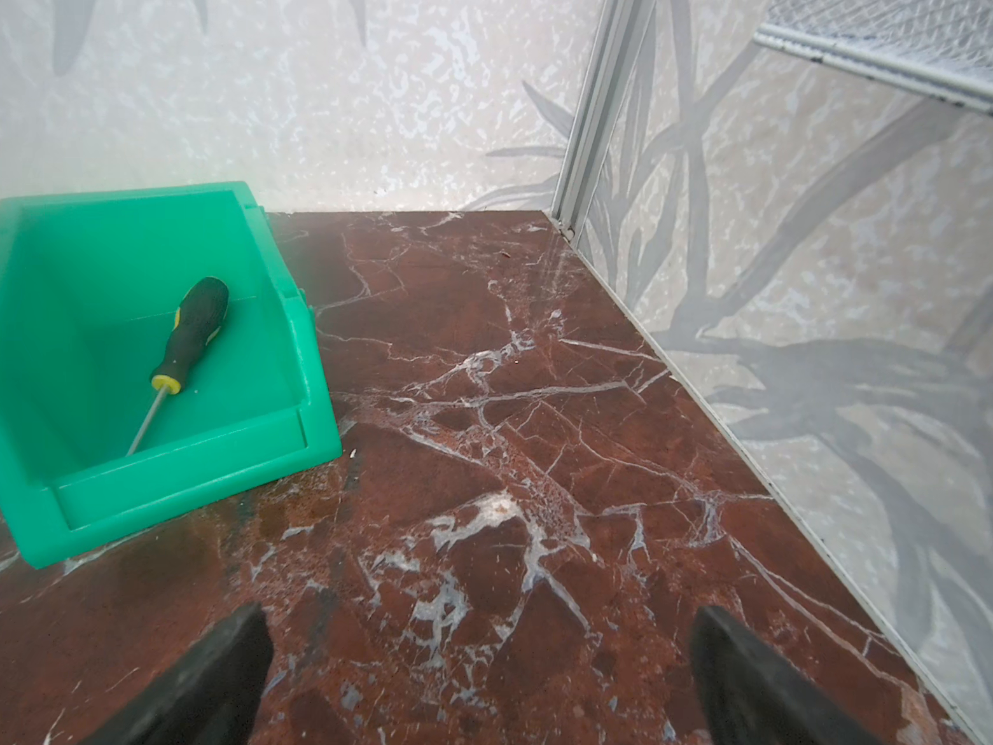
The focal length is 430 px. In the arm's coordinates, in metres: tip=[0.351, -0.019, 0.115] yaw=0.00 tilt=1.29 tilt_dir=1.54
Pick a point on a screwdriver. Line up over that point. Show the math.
Screwdriver: pixel (204, 306)
Spot straight below the gripper: (441, 733)
Error right in the image ≈ -0.162 m
Error up in the image ≈ 0.197 m
Image right, in the arm's axes = (cos(yaw), sin(yaw)) = (cos(0.00), sin(0.00)) = (1.000, 0.000)
Image up, in the arm's axes = (-sin(yaw), cos(yaw)) = (0.000, 1.000)
Move = error right · image right + error up · image up = -0.162 · (1.000, 0.000) + 0.197 · (0.000, 1.000) = (-0.162, 0.197) m
New position = tip + move = (0.351, -0.019) + (-0.162, 0.197) = (0.189, 0.178) m
Distance to move = √((-0.162)² + 0.197²) = 0.255 m
Lined up before moving (within 0.02 m)? 0.255 ≥ 0.02, so no
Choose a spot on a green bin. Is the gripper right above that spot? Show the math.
Green bin: pixel (93, 263)
Spot straight below the gripper: (441, 733)
Error right in the image ≈ -0.220 m
Error up in the image ≈ 0.199 m
Image right, in the arm's axes = (cos(yaw), sin(yaw)) = (cos(0.00), sin(0.00)) = (1.000, 0.000)
Image up, in the arm's axes = (-sin(yaw), cos(yaw)) = (0.000, 1.000)
Move = error right · image right + error up · image up = -0.220 · (1.000, 0.000) + 0.199 · (0.000, 1.000) = (-0.220, 0.199) m
New position = tip + move = (0.351, -0.019) + (-0.220, 0.199) = (0.131, 0.180) m
Distance to move = √((-0.220)² + 0.199²) = 0.297 m
Lined up (within 0.02 m)? 0.297 ≥ 0.02, so no
